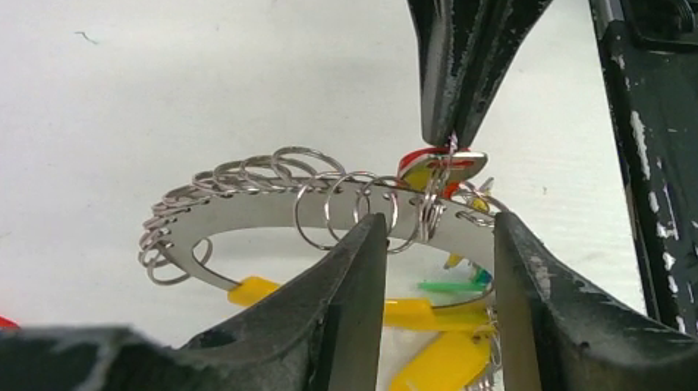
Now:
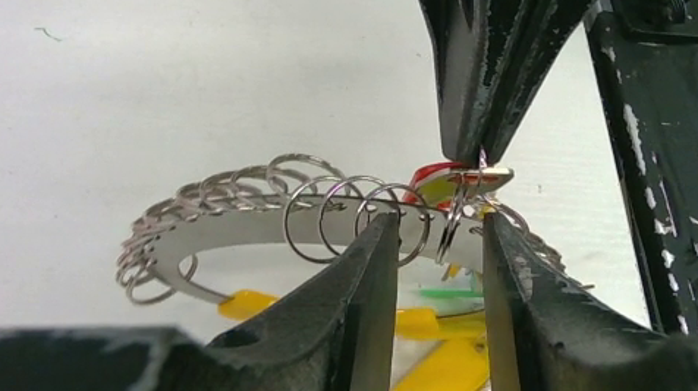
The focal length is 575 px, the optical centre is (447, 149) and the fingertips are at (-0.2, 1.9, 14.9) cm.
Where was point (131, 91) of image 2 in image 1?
[161, 91]
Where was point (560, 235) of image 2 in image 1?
[562, 235]
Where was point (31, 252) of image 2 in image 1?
[65, 237]
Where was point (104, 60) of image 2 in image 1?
[137, 62]
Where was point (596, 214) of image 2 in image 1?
[598, 216]
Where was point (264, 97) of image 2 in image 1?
[284, 98]
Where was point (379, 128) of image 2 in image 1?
[392, 130]
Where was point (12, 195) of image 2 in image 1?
[50, 185]
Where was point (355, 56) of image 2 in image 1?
[371, 60]
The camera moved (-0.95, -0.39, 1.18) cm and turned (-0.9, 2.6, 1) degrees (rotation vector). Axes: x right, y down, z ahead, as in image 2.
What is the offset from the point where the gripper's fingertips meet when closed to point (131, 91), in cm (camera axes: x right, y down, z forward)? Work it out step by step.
Same point in image 1: (161, 91)
Lens distortion: small
Corrected for the turn = (161, 91) rotated by (0.9, -2.6, -1) degrees = (126, 86)
Parallax in x = 126 - 131 = -5 px, too small to triangulate
Estimated depth: about 28.9 cm
Right of the camera: about -16.1 cm
Down from the camera: about -3.0 cm
From the fingertips = (right, down, depth) - fingertips = (-16.1, -3.0, 28.9) - (-0.2, 1.9, 14.9) = (-15.9, -4.9, 14.0) cm
Would the fingertips close on that exact spot? no
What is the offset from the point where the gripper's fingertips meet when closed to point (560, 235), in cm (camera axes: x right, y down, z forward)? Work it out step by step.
Same point in image 1: (562, 235)
Lens distortion: small
Corrected for the turn = (562, 235) rotated by (0.9, -2.6, -1) degrees = (536, 223)
Parallax in x = 536 - 560 = -24 px
Pixels from centre = 536 - 447 = 89 px
Depth = (focal length * move right - pixels from centre * move ahead) / parallax = (575 * (-0.95) - 89 * 1.18) / (-24) = (-546.25 - 105.02) / (-24) = -651.27 / (-24) = 27.1 cm
Right of the camera = (x - centre x) * depth / focal length = (560 - 447) * 27.1 / 575 = 5.3 cm
Down from the camera = (y - centre y) * depth / focal length = (235 - 149) * 27.1 / 575 = 4.1 cm
From the fingertips = (right, down, depth) - fingertips = (5.3, 4.1, 27.1) - (-0.2, 1.9, 14.9) = (5.5, 2.2, 12.2) cm
Would the fingertips close on that exact spot? no
